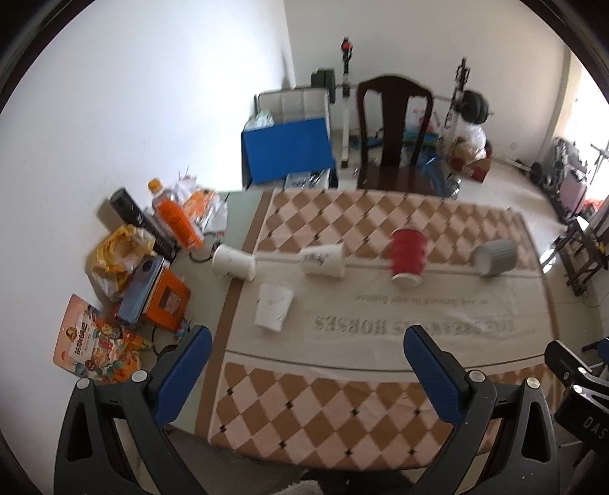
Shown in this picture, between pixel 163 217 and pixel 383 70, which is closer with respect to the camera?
pixel 163 217

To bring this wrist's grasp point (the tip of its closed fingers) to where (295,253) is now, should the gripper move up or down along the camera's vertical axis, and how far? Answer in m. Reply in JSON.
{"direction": "up", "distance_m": 0.046}

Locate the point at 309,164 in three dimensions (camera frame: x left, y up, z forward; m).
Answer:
(-0.016, 0.481, 1.142)

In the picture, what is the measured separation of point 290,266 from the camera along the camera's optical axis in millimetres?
539

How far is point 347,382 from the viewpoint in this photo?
1.267ft

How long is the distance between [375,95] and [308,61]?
719 mm

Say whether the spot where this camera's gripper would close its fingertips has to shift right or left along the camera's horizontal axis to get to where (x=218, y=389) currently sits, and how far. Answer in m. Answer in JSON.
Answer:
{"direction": "left", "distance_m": 0.176}

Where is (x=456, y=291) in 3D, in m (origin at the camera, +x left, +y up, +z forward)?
(-0.346, -0.077, 0.456)

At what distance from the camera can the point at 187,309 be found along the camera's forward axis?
0.50m

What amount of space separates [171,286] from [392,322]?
477mm

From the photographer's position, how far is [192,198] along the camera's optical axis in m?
0.64

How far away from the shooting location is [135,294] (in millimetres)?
385

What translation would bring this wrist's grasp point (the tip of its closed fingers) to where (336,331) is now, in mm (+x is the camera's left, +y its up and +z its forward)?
(-60, -110, 315)

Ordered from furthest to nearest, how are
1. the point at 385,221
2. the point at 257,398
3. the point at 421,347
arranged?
the point at 385,221
the point at 257,398
the point at 421,347

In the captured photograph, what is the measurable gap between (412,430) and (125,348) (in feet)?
2.03

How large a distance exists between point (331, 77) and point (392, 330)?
180.3 centimetres

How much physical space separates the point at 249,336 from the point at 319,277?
199 mm

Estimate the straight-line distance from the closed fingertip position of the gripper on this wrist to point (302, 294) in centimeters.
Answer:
37.0

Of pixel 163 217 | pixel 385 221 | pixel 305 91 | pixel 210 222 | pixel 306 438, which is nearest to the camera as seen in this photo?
pixel 306 438

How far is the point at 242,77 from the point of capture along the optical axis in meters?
0.90

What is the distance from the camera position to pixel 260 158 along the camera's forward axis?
3.595 ft

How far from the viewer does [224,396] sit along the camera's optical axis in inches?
15.14

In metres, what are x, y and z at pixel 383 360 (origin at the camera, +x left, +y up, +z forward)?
(-0.148, -0.196, 0.401)

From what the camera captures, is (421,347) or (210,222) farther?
(210,222)

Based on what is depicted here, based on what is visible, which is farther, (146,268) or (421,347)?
(146,268)

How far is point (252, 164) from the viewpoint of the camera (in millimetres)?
1101

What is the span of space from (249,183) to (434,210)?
37.36 inches
